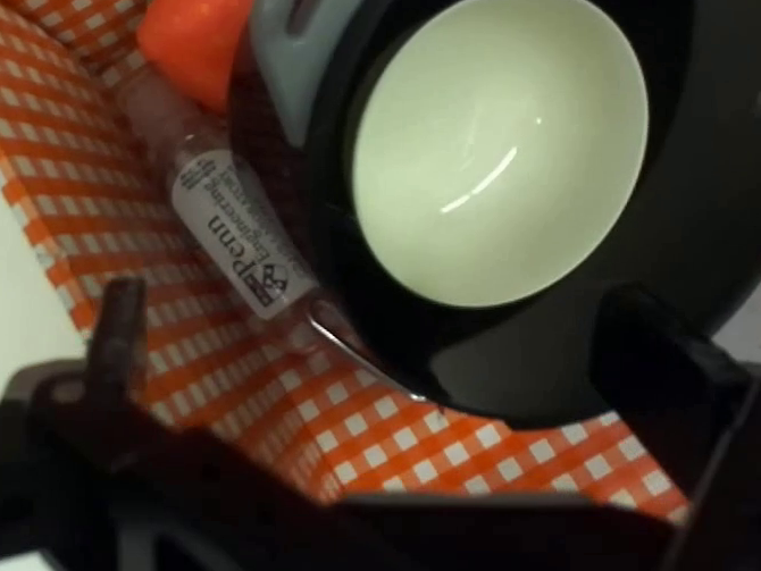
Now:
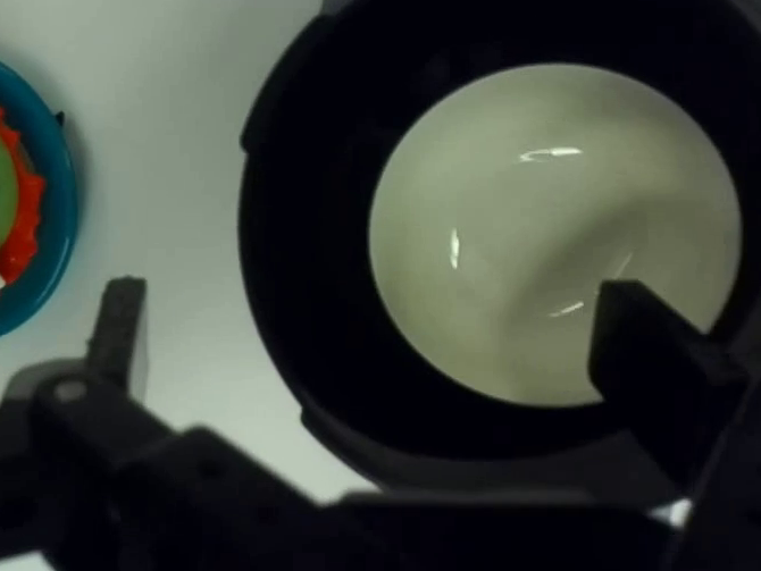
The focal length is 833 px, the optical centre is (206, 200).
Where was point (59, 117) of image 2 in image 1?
out of view
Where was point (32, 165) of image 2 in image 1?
out of view
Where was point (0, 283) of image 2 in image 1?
out of view
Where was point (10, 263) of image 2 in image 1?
out of view
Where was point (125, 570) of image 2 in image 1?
on the gripper
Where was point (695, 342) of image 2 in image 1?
on the gripper
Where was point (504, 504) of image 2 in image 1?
on the gripper
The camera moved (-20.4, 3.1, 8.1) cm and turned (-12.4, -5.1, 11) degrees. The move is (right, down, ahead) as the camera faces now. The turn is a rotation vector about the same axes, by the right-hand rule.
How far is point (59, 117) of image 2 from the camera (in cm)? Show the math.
Match in image 1: out of view, so can't triangulate
Depth: about 26.6 cm
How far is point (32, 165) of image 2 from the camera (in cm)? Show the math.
Match in image 1: out of view, so can't triangulate
Depth: about 26.0 cm
